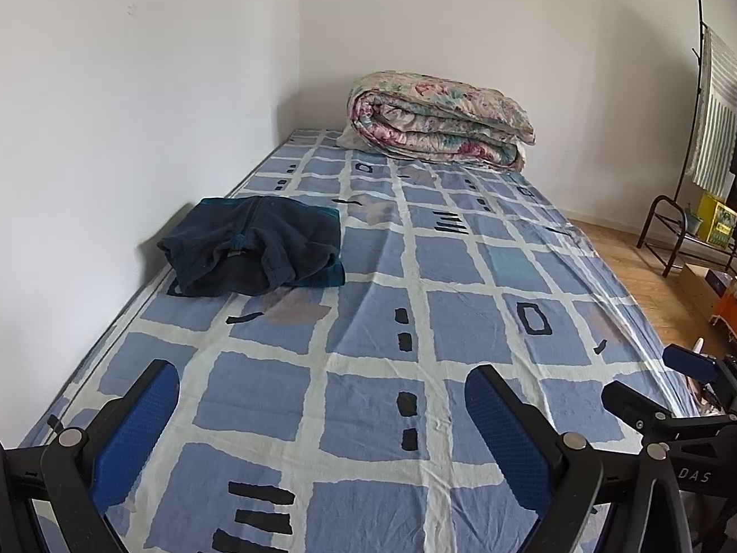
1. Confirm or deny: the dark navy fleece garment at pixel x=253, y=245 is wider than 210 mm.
Yes
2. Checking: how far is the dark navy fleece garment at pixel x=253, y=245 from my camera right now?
Looks like 542 mm.
